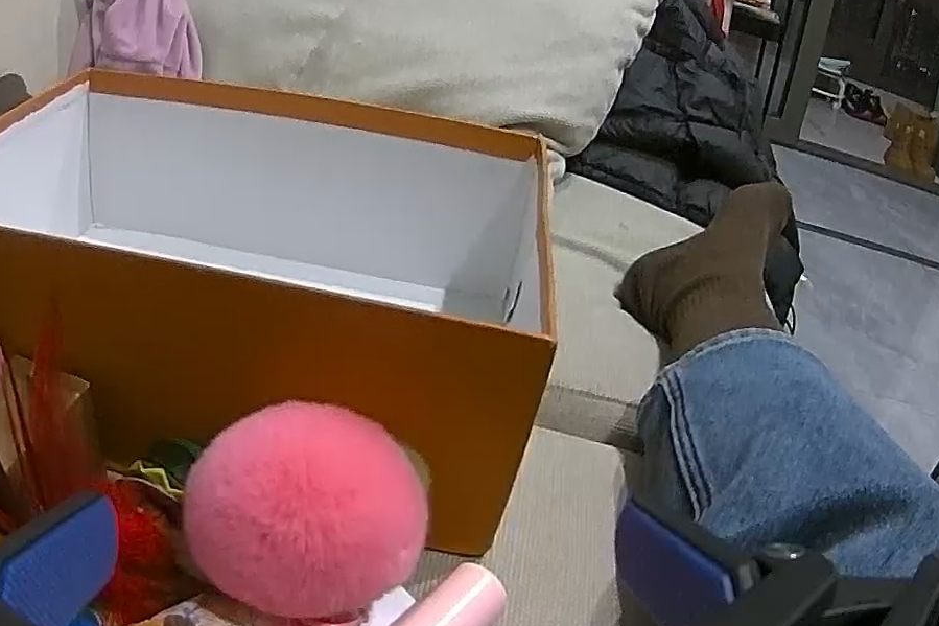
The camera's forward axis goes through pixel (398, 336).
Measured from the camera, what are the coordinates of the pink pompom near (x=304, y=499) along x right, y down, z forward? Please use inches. (-0.9, 2.3, 10.3)
